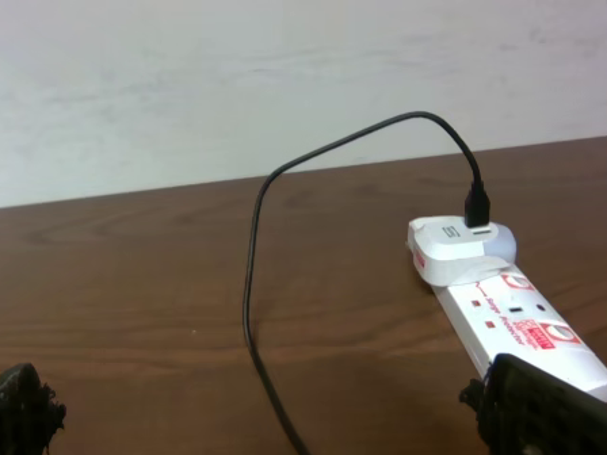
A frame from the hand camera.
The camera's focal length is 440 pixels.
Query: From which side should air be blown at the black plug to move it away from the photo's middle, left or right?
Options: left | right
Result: left
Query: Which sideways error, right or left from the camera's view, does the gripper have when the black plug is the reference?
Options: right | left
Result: left
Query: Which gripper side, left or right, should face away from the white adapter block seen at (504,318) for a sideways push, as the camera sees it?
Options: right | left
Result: left
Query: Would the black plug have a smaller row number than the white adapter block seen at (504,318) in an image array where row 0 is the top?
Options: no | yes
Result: yes
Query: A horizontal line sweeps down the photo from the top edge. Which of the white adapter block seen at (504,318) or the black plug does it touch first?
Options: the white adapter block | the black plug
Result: the black plug
